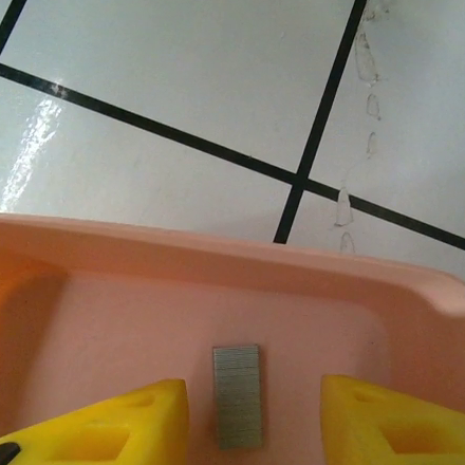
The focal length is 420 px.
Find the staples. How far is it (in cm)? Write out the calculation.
Location: (239, 394)
Endpoints: (236, 346), (240, 447)
Apparent size = sqrt((240 - 236)^2 + (447 - 346)^2) = 101 px
Actual size: about 2.7 cm
Depth = focal length * actual size / apparent size = 420 * 2.7 / 101 = 11.2 cm
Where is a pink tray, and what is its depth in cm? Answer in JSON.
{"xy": [171, 263], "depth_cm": 9.8}
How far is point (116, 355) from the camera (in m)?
0.115
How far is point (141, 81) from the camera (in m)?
0.128
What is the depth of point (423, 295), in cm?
9.4
